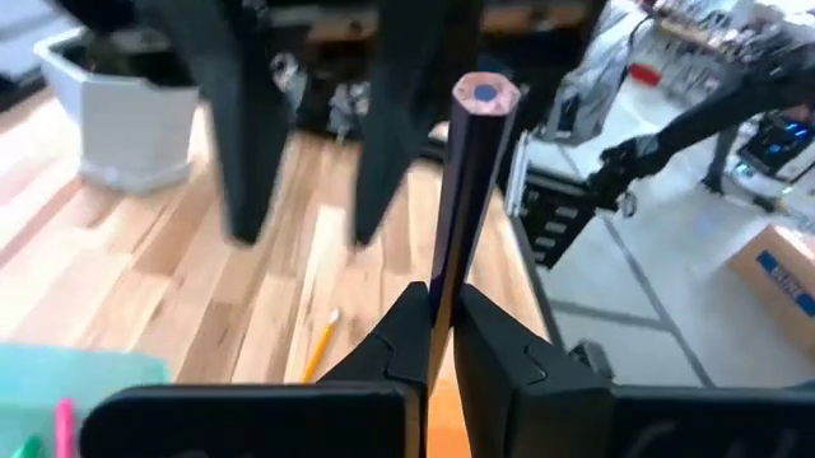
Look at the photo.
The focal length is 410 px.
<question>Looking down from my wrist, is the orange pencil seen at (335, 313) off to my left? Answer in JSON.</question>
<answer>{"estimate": true}</answer>
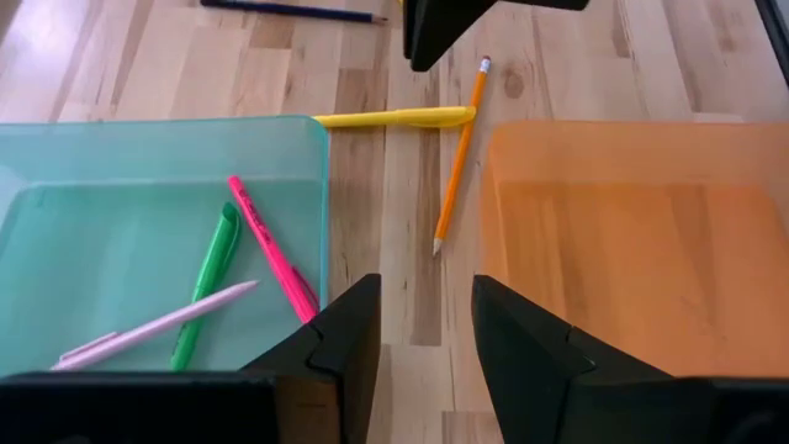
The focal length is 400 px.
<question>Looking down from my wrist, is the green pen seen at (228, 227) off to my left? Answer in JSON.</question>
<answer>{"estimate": true}</answer>
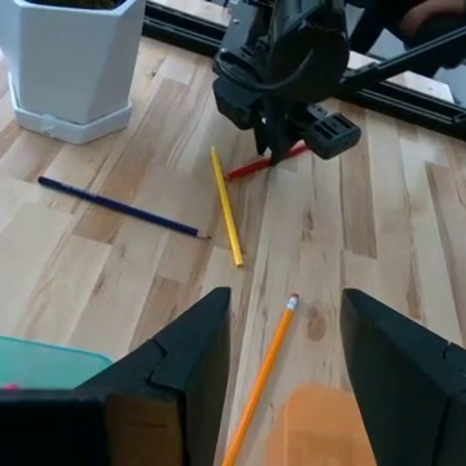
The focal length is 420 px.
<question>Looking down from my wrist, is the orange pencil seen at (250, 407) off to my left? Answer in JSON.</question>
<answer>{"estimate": true}</answer>
